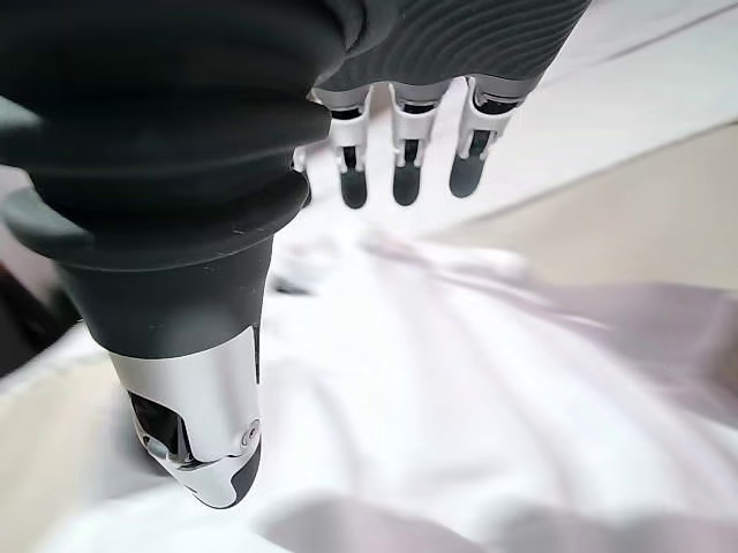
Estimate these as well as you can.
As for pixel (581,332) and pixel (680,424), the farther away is pixel (581,332).
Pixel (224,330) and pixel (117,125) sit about 3.4 cm from each other.
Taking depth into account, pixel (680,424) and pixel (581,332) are 5.1 cm apart.
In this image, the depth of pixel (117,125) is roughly 3.9 cm.
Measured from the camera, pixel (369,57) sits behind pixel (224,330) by 2.6 cm.
